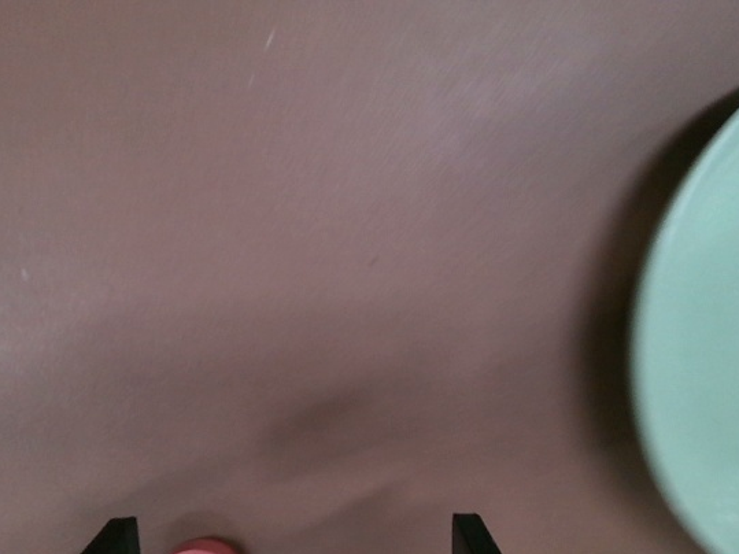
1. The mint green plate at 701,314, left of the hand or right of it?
right
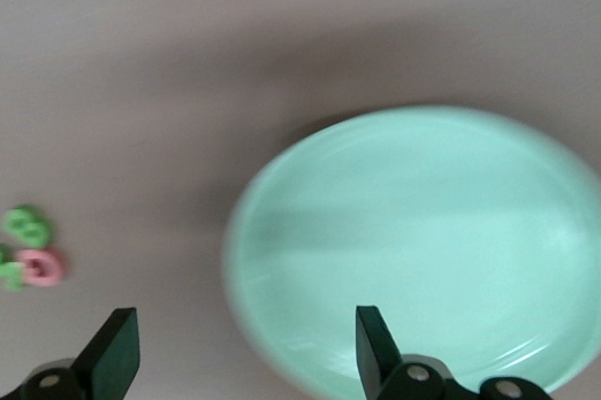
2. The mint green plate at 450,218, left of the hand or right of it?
right
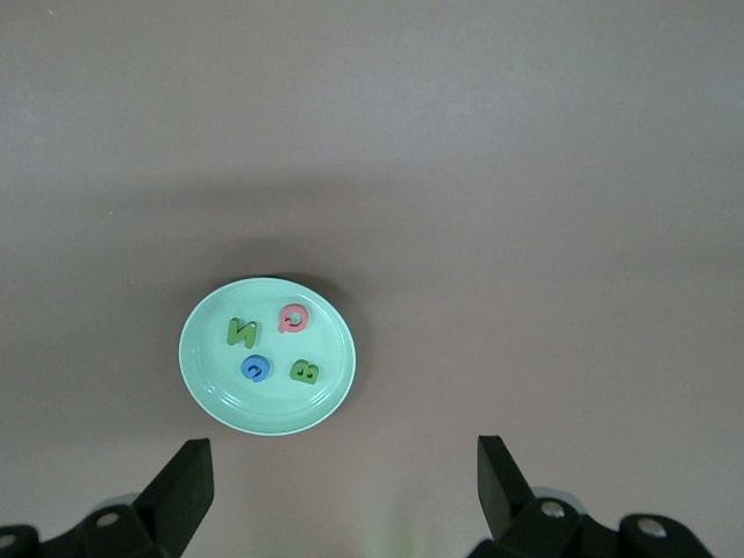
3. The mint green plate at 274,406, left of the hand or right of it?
left
